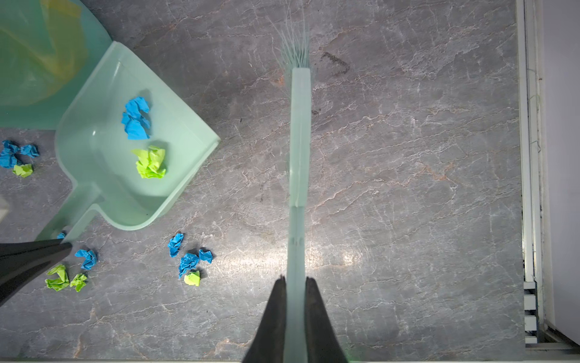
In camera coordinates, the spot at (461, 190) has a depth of 27.6 centimetres.
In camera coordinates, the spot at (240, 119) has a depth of 30.2 centimetres.
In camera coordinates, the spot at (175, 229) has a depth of 32.6 centimetres.
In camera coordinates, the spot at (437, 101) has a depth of 27.2 centimetres.
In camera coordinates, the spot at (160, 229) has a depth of 32.9 centimetres.
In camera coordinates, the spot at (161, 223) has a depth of 32.8 centimetres.
